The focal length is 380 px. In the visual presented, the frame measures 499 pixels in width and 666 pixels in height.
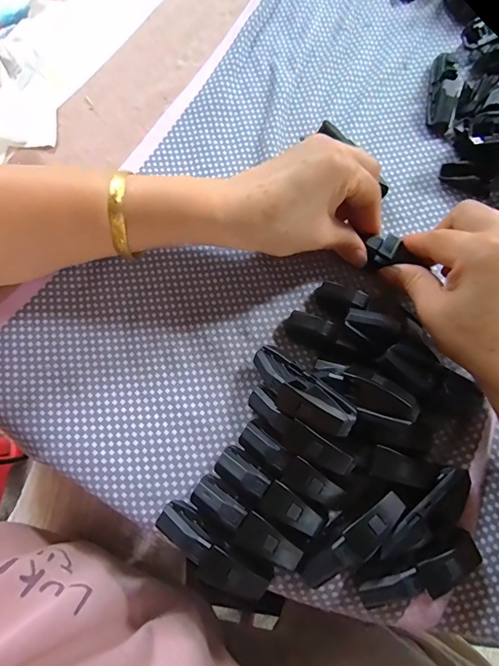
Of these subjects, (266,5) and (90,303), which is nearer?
(90,303)

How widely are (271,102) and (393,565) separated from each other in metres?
0.345

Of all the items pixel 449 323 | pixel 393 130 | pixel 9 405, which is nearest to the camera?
pixel 449 323

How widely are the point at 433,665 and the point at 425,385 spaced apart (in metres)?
0.236

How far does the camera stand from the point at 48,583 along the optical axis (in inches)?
8.36

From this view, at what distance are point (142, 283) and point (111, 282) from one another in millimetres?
22

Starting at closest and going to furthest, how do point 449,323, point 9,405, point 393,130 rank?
1. point 449,323
2. point 9,405
3. point 393,130

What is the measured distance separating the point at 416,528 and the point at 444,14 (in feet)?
1.428

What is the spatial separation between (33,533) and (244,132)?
34.2 centimetres

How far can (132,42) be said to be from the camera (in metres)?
0.332

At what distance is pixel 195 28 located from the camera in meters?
0.340

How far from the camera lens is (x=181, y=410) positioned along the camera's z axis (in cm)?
24.7

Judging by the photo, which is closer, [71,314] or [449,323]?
[449,323]

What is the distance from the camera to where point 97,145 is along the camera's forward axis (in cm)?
30.2

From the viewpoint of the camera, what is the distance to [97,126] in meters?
0.305

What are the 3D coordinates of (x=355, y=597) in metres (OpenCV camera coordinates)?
(0.062, 0.154, 0.221)

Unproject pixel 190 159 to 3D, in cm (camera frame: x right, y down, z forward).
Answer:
(-4.7, -13.9, 30.2)

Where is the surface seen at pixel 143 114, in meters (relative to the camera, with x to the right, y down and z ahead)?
(-0.087, -0.180, 0.310)

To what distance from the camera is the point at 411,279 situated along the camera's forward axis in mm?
243

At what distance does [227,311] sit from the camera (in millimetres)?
267

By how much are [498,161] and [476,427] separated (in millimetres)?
194

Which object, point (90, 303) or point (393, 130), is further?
point (393, 130)

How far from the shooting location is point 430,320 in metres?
0.221
